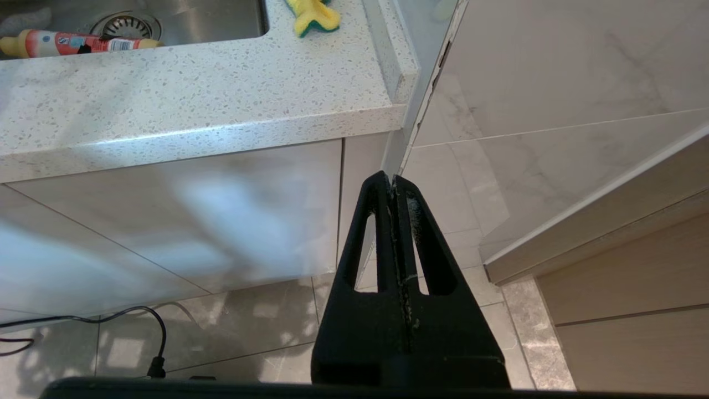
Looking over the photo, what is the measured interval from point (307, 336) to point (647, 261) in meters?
0.865

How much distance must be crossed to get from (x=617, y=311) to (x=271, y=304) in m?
0.915

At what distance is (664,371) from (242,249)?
0.961 meters

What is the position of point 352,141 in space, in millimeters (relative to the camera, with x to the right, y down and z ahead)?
(-3, -67, 403)

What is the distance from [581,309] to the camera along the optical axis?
978mm

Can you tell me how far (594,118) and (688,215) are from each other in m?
0.401

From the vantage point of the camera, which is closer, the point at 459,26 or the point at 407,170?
the point at 459,26

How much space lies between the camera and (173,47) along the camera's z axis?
34.2 centimetres

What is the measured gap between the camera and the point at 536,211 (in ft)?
2.302

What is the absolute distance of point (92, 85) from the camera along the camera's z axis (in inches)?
12.53

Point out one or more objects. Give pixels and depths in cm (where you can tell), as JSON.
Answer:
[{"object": "black cable", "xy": [97, 321]}, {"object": "tiled floor", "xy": [266, 327], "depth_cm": 105.0}]

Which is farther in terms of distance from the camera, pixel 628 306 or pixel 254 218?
pixel 628 306

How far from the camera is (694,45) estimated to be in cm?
30.2

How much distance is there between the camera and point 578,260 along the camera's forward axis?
89.1 cm

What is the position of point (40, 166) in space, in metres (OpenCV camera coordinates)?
(-0.271, -0.030, 0.308)

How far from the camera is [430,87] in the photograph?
28.8 cm

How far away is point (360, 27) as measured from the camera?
36.5 centimetres

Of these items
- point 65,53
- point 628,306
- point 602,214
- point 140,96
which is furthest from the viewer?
point 628,306
